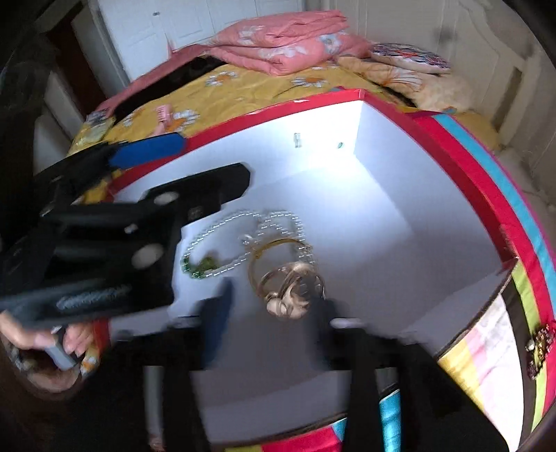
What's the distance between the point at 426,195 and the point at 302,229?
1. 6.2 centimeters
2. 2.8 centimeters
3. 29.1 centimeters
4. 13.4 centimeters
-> 4.
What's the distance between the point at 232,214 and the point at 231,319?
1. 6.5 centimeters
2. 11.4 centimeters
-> 2.
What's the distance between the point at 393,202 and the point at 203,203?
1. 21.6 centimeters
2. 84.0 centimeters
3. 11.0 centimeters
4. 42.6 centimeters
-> 1.
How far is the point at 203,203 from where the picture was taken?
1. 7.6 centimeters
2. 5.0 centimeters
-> 1.
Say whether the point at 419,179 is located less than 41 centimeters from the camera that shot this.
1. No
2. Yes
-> 2.
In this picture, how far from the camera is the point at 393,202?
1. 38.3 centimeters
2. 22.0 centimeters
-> 2.
